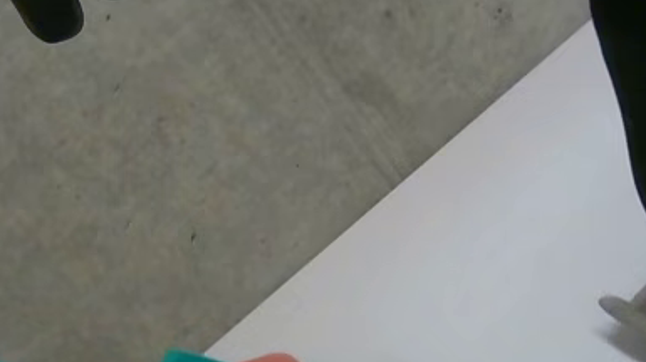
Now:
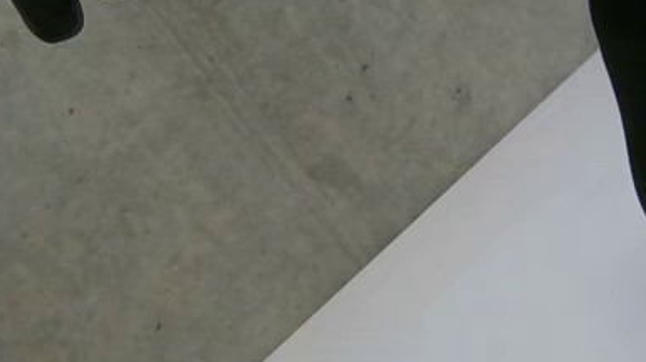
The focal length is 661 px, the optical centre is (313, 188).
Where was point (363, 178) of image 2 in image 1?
[399, 96]
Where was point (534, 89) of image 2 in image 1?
[577, 11]
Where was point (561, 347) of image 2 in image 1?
[609, 252]
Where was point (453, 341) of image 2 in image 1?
[494, 249]
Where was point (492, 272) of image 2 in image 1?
[534, 185]
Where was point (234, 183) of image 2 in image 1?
[270, 96]
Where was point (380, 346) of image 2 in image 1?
[416, 256]
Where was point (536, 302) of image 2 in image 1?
[581, 211]
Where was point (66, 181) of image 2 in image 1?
[103, 89]
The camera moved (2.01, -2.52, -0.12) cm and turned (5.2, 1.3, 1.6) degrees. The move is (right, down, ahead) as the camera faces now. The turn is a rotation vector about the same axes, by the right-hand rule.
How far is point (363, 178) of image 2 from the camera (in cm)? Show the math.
Match in image 1: (399, 96)
Lens distortion: small
With the camera's turn undone = (399, 96) rotated by (-5.2, -1.3, -1.6) degrees = (381, 155)
Parallax in y = 155 − 178 = -23 px
Pixels from centre = 155 − 188 = -33 px
Depth = (focal length × move down − pixels from centre × move ahead) / parallax = (661 × (-2.52) − (-33) × (-0.12)) / (-23) = (-1665.72 − 3.96) / (-23) = -1669.68 / (-23) = 72.6 cm
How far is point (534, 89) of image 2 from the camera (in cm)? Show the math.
Match in image 1: (577, 11)
Lens distortion: small
With the camera's turn undone = (577, 11) rotated by (-5.2, -1.3, -1.6) degrees = (551, 68)
Parallax in y = 68 − 89 = -21 px
Pixels from centre = 68 − 188 = -120 px
Depth = (focal length × move down − pixels from centre × move ahead) / parallax = (661 × (-2.52) − (-120) × (-0.12)) / (-21) = (-1665.72 − 14.4) / (-21) = -1680.12 / (-21) = 80.0 cm
